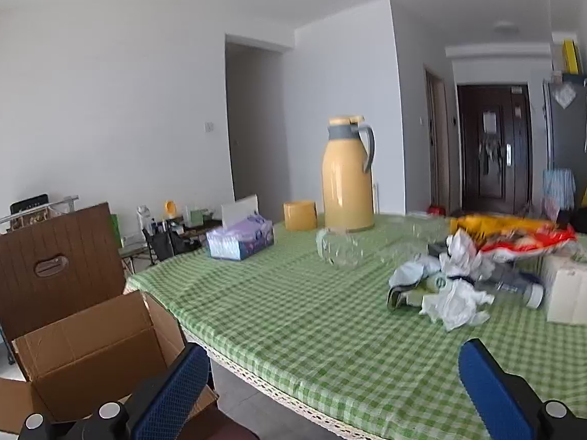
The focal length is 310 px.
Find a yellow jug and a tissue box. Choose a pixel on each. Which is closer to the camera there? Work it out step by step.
Yellow jug: at (349, 175), depth ≈ 79.4 cm
Tissue box: at (240, 243), depth ≈ 64.3 cm
Compare the depths: 64.3 < 79.4
Answer: tissue box
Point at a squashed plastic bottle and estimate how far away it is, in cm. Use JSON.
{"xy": [514, 284], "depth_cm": 36.9}
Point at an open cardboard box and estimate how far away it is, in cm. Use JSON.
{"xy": [97, 352], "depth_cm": 43.5}
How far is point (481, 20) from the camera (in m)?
2.654
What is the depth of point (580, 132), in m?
2.136
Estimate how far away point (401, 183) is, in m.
3.058
